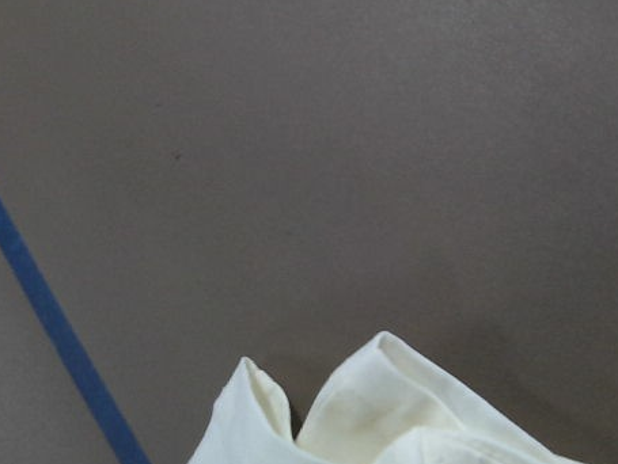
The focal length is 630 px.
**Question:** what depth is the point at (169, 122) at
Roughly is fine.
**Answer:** Estimated at 0.23 metres.

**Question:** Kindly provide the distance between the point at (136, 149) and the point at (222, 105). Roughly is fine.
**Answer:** The distance is about 0.04 metres.

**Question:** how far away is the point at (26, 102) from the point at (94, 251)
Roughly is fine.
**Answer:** Around 0.07 metres.

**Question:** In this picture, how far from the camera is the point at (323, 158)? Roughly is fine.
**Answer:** Approximately 0.20 metres.

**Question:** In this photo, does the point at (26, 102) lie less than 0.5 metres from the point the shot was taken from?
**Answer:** yep

